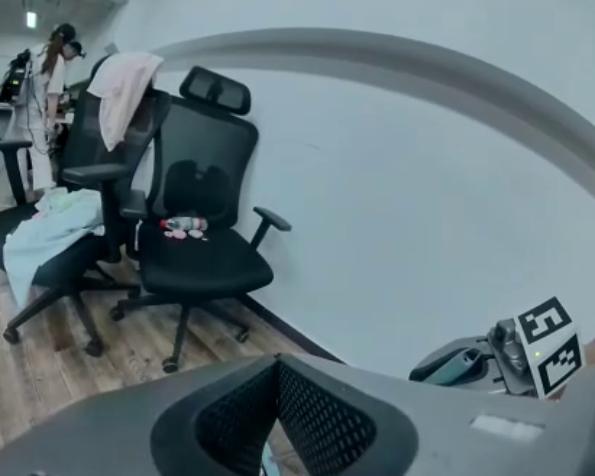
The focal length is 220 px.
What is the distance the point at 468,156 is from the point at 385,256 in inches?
20.47

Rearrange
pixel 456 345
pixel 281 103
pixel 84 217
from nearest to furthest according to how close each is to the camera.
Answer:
pixel 456 345 < pixel 84 217 < pixel 281 103

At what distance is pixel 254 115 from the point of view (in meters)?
1.11

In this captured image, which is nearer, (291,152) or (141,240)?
(141,240)

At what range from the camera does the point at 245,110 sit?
1.00 m

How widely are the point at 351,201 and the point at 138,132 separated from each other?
939 mm

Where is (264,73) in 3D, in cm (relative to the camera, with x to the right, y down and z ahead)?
(-16.7, -91.6, 104.2)

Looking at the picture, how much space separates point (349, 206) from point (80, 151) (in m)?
1.22

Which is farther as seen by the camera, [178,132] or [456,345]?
[178,132]

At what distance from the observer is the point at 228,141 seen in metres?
1.00

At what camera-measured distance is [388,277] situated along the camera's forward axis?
91.5 centimetres

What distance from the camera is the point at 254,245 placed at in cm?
106.3

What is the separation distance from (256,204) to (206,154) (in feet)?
1.23

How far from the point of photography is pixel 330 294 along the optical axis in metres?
1.05

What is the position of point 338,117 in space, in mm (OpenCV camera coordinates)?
(188, -540, 918)

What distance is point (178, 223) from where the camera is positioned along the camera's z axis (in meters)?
0.93

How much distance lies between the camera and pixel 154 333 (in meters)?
0.84
